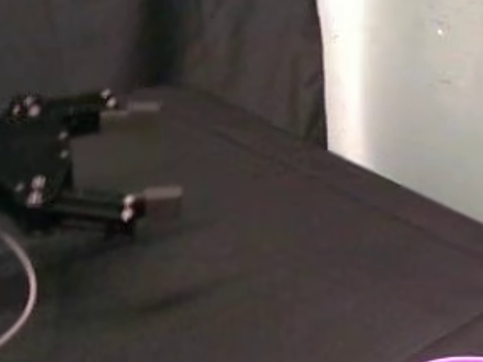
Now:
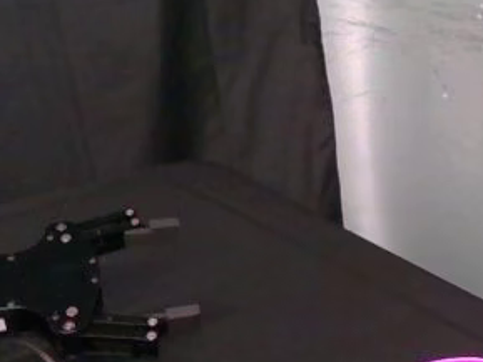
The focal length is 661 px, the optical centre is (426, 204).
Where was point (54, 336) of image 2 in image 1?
[18, 209]
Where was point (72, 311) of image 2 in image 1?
[39, 181]
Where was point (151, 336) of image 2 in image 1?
[126, 215]
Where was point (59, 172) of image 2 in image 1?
[31, 89]
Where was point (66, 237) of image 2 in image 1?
[34, 110]
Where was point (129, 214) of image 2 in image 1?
[105, 95]
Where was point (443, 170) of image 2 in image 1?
[435, 112]
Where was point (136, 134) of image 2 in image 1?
[114, 54]
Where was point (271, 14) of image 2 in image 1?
out of view
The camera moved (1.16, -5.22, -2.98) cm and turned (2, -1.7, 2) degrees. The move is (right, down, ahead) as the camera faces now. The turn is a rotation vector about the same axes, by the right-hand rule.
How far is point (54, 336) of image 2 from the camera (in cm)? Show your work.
Match in image 1: (18, 209)
Lens distortion: too large to triangulate
Depth: about 35.6 cm
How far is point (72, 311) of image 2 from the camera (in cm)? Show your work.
Match in image 1: (39, 181)
Lens distortion: small
With the camera's turn undone = (39, 181) rotated by (-2, 1.7, -2) degrees = (65, 217)
Parallax in y = 217 - 311 = -94 px
Pixels from centre = 217 - 204 = 13 px
Depth = (focal length * move down - pixels from centre * move ahead) / parallax = (661 * (-5.22) - 13 * (-2.98)) / (-94) = (-3450.42 - (-38.74)) / (-94) = -3411.68 / (-94) = 36.3 cm
